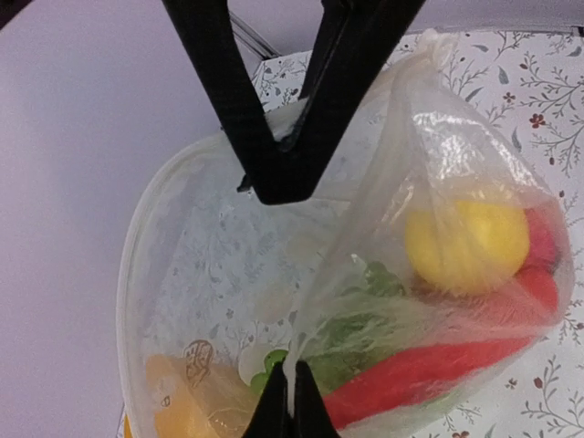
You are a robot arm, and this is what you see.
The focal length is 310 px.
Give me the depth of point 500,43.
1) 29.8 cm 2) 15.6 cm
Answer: 1
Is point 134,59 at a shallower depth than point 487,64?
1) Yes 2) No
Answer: 2
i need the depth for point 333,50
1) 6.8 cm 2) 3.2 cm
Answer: 1
